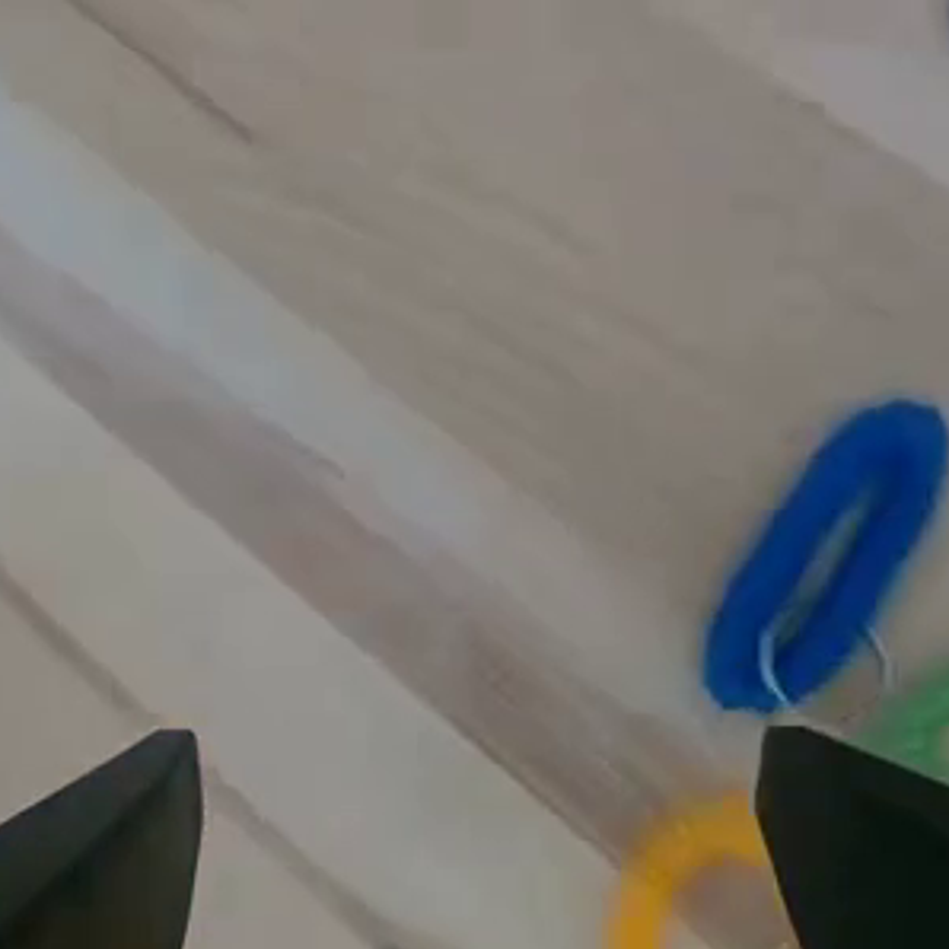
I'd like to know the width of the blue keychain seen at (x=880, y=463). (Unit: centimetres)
2.4 centimetres.
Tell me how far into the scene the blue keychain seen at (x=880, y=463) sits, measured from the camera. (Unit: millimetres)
189 millimetres.
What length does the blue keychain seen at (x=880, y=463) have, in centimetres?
6.5 centimetres.
